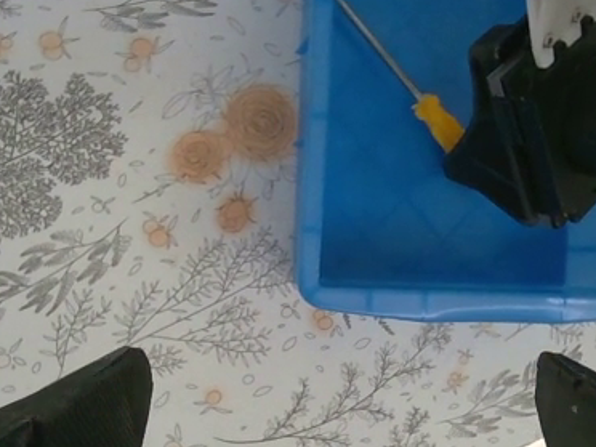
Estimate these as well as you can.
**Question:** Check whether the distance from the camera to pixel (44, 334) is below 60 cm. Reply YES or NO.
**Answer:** YES

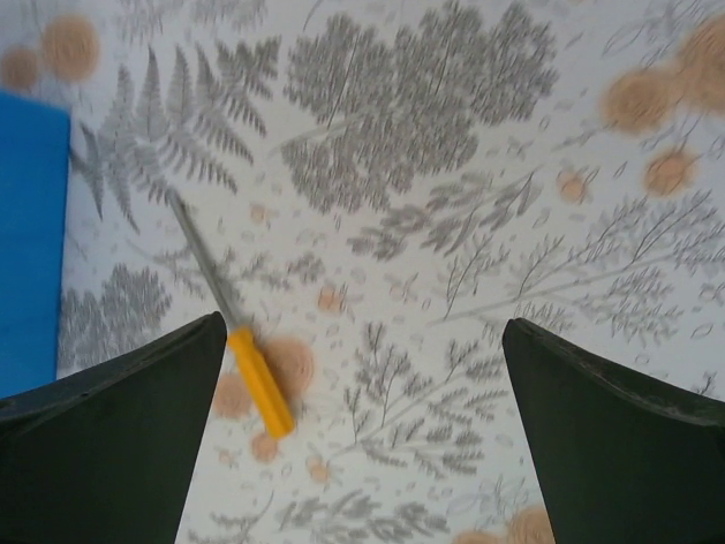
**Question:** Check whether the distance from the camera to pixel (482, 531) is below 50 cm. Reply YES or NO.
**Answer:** YES

